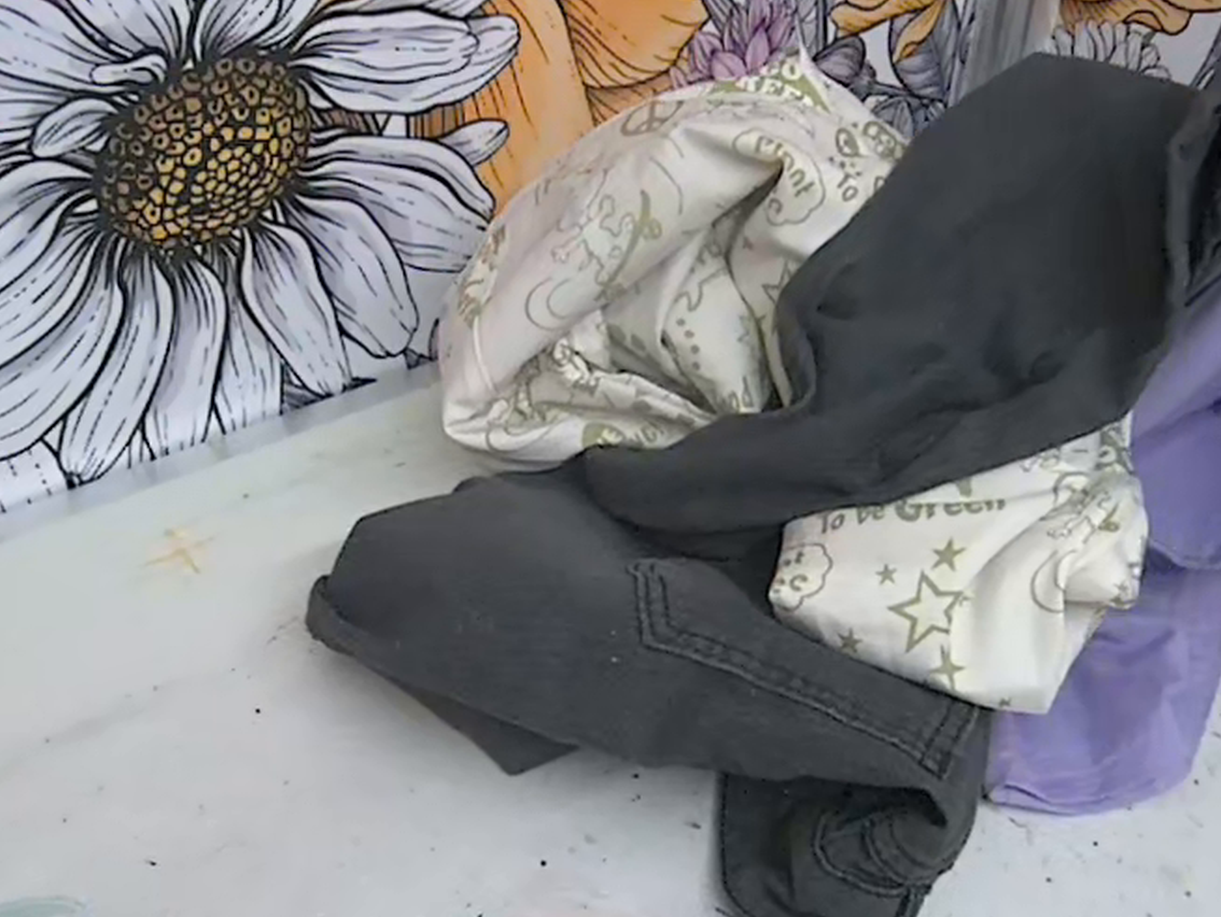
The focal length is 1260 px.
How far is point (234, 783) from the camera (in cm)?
47.7
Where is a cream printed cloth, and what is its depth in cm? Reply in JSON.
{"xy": [968, 581], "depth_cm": 44.2}
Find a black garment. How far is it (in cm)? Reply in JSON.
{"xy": [570, 635], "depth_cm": 44.5}
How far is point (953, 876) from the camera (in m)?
0.47
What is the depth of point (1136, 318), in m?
0.48
